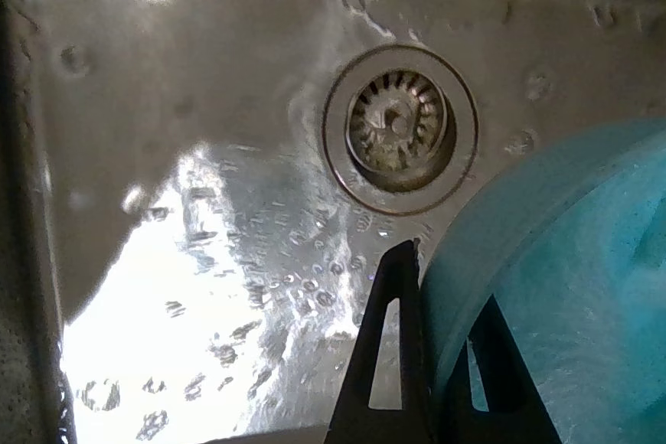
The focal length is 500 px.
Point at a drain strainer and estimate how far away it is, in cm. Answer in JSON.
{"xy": [401, 125], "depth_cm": 34.8}
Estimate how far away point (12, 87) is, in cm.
26.5
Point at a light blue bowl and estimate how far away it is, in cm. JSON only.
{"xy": [660, 246], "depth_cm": 14.8}
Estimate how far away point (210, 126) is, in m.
0.309
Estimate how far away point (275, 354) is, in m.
0.354
